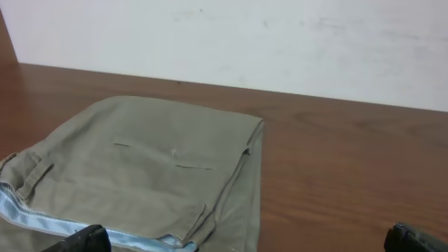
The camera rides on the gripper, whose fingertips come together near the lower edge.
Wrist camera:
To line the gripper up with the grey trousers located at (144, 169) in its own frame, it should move 4.6 in left and 4.2 in down.
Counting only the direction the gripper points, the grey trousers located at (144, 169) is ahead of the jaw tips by 8.2 in.
